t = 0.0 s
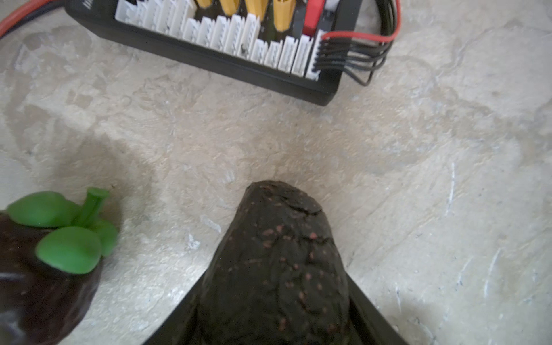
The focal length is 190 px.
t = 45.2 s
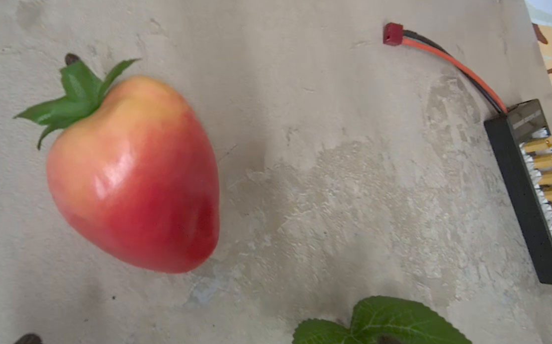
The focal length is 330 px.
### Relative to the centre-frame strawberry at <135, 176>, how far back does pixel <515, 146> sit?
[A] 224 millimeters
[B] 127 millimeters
A

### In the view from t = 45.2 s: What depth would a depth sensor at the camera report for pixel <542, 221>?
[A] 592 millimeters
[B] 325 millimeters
B

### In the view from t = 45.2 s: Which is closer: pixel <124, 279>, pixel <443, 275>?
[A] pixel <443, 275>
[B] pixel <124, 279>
B

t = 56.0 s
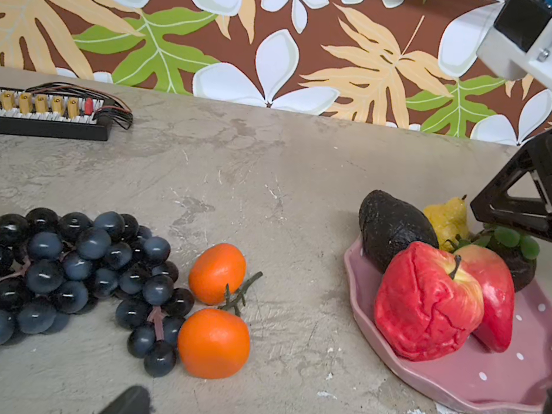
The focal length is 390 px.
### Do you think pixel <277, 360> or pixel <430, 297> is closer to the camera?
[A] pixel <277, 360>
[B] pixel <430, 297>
B

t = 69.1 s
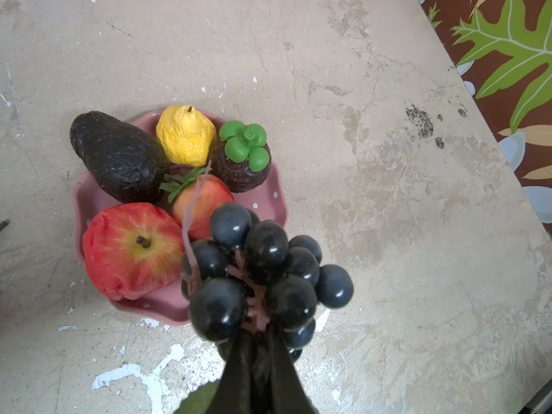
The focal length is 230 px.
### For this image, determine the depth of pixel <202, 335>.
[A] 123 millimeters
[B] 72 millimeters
B

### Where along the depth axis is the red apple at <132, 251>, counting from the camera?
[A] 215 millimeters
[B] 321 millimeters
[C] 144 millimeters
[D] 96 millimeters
C

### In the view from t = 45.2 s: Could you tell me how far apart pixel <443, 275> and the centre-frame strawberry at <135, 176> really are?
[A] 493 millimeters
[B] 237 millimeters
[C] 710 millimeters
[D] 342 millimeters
B

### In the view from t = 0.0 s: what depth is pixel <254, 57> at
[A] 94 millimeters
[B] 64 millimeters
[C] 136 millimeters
A

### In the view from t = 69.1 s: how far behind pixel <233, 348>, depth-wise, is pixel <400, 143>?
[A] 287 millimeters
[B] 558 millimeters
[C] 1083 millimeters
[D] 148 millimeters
A

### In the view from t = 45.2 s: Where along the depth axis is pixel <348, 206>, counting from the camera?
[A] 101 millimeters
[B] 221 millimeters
B

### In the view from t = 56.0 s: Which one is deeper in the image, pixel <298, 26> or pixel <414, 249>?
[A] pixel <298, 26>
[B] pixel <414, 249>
A

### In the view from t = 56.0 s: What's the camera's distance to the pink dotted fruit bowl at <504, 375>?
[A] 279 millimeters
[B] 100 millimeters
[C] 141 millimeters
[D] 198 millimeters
A

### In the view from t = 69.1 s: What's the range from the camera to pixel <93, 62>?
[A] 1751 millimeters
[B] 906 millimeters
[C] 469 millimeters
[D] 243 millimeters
D

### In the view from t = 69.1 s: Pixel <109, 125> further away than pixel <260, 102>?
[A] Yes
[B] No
B

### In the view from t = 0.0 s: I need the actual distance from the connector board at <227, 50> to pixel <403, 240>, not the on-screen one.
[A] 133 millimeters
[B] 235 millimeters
A

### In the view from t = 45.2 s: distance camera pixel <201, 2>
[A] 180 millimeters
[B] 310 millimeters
A

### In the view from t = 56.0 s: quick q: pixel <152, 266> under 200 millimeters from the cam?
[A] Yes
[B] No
B

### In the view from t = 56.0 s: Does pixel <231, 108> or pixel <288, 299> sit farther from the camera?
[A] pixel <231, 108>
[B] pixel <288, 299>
A

